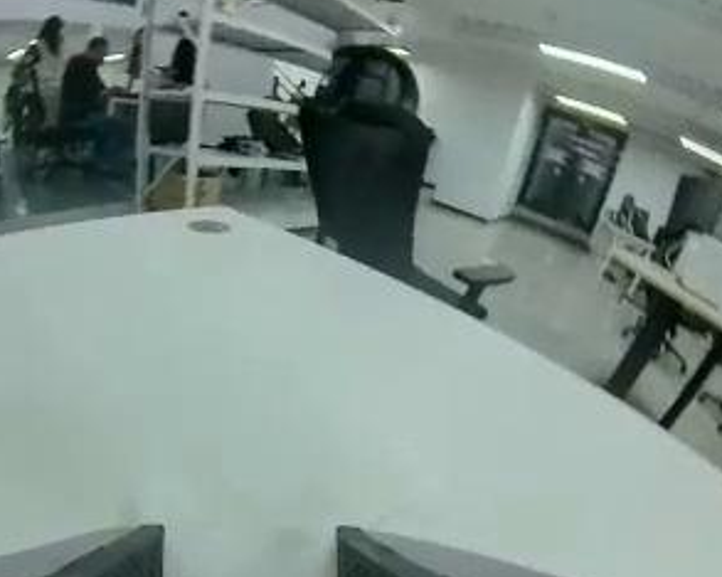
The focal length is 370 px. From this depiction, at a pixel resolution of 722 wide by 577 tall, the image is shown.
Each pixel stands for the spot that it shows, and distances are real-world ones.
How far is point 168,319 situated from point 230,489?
5.90 inches

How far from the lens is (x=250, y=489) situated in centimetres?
13.9

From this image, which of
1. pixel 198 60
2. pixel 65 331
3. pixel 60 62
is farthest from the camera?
pixel 60 62

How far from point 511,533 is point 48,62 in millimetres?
3983

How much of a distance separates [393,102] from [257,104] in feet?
5.350

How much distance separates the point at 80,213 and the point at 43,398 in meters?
2.658

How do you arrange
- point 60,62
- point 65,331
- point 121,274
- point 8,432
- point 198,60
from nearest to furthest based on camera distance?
point 8,432 < point 65,331 < point 121,274 < point 198,60 < point 60,62

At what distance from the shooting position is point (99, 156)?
274.4 centimetres

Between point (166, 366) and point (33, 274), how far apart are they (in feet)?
0.613

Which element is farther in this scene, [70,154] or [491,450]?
[70,154]

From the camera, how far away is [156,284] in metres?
0.282

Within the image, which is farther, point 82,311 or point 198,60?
point 198,60

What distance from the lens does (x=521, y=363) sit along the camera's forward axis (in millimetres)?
325

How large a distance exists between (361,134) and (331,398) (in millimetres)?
780

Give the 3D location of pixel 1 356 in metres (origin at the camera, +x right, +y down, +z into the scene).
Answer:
(-0.212, 0.034, 0.151)

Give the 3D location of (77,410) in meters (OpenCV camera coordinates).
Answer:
(-0.138, 0.059, 0.141)

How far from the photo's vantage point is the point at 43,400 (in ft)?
0.448

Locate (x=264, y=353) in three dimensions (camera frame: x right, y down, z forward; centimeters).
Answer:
(-6.2, 4.2, 23.6)

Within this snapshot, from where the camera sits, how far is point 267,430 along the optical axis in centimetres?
17.4

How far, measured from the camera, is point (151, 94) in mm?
1992

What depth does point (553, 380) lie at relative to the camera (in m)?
0.313

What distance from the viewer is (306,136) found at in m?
1.028

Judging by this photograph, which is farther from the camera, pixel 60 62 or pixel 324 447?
pixel 60 62
